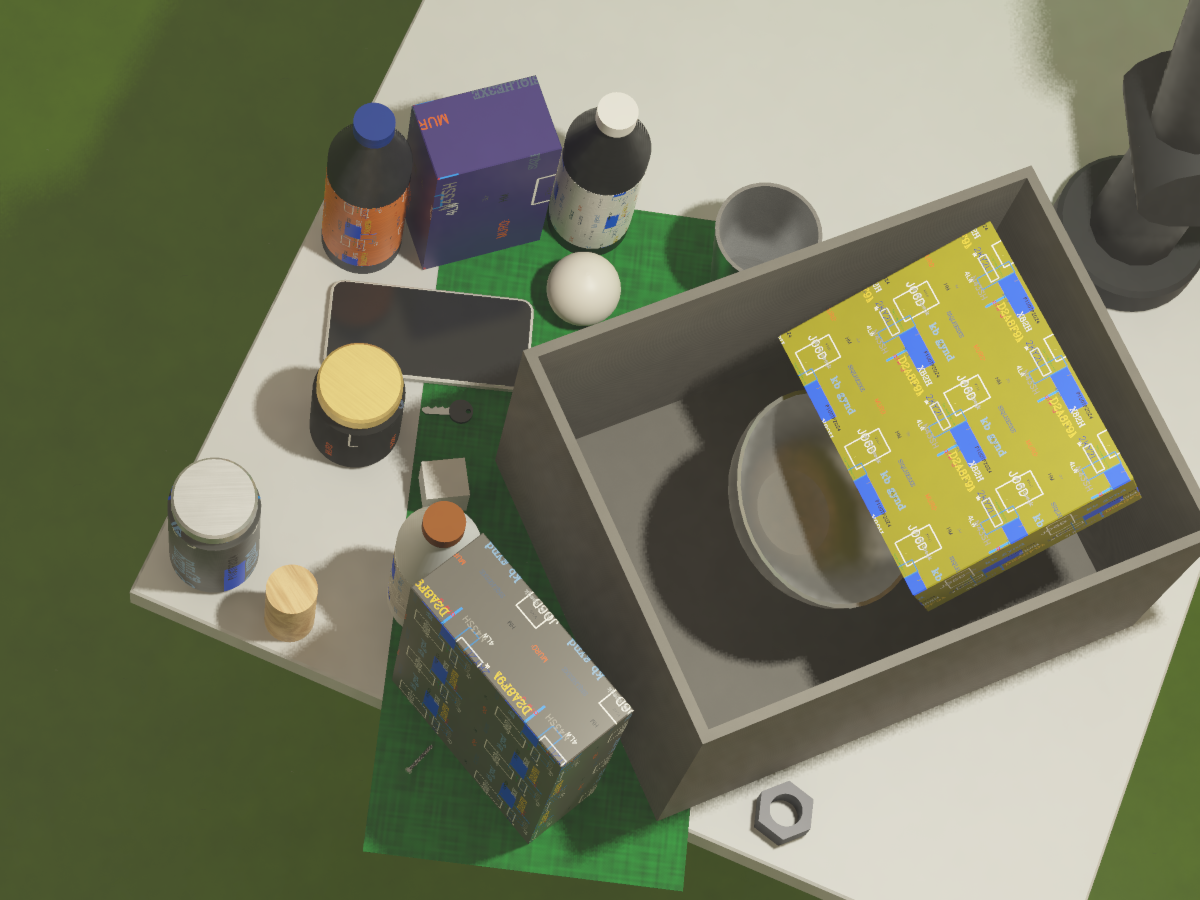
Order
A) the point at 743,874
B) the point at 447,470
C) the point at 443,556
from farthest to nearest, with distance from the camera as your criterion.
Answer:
the point at 743,874
the point at 447,470
the point at 443,556

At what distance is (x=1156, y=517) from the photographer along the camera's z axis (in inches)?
85.06

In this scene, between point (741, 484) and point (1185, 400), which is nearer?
point (741, 484)

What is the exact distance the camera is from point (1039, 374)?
6.741 feet

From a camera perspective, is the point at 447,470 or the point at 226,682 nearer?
the point at 447,470

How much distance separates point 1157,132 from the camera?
218.9 cm

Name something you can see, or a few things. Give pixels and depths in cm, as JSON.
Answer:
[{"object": "cylinder", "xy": [290, 603], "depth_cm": 214.3}, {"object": "box", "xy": [959, 417], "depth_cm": 206.2}]

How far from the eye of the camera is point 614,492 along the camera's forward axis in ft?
7.460

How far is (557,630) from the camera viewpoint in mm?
1998

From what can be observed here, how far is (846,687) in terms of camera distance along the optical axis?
2019 mm

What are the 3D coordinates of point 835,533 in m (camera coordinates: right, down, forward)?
(0.171, 0.061, 2.187)

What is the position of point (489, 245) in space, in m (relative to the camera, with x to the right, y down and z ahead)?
(-0.085, -0.157, 2.318)

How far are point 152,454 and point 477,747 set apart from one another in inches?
35.44

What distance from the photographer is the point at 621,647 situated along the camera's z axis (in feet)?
6.909

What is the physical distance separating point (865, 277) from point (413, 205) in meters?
0.348

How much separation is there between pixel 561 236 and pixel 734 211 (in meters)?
0.141

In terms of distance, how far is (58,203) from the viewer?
3.003m

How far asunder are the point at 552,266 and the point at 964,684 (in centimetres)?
45.5
